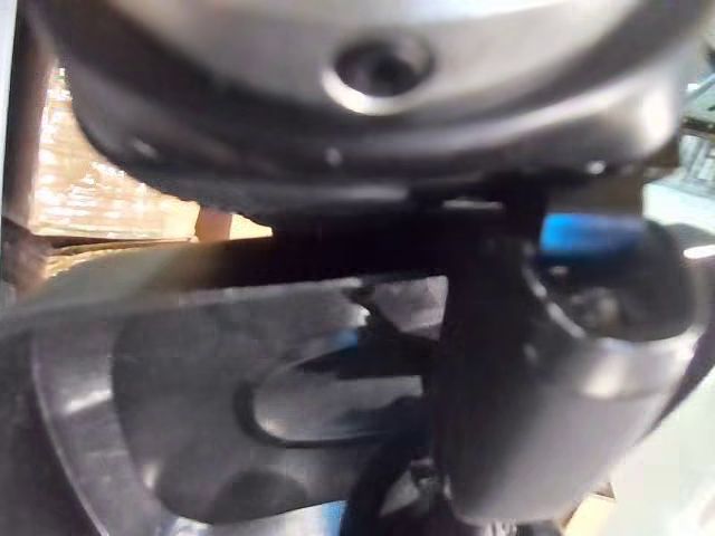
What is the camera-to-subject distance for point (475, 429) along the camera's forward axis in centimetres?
6.1

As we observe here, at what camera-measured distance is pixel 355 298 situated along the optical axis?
13.1 centimetres

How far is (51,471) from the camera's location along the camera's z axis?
0.449 feet

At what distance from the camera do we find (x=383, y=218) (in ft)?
0.215

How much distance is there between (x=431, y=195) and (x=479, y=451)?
0.047 metres

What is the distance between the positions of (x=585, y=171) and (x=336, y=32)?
0.041m

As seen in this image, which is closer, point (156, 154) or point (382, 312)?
point (156, 154)

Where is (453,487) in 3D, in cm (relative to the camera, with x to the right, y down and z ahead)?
(1.8, 4.4, 7.3)

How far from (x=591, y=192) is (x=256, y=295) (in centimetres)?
6.4

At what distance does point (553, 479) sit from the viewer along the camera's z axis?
62 millimetres

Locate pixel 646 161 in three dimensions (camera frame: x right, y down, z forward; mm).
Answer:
(44, -20, 53)

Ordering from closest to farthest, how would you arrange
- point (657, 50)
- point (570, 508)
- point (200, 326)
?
point (657, 50) → point (570, 508) → point (200, 326)

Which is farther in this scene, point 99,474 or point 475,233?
point 99,474

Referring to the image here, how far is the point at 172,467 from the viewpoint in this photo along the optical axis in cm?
17.9

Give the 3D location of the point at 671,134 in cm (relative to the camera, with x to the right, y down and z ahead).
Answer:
(4.8, -2.4, 5.2)

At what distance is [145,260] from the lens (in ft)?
0.268

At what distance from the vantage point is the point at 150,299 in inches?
2.76

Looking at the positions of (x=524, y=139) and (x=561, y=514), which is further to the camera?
(x=561, y=514)

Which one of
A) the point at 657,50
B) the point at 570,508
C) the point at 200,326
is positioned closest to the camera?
the point at 657,50

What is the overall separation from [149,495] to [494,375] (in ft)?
0.698

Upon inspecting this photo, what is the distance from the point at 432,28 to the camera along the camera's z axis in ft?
0.130

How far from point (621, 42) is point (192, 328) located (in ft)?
0.476

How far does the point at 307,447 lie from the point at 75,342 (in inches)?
4.79
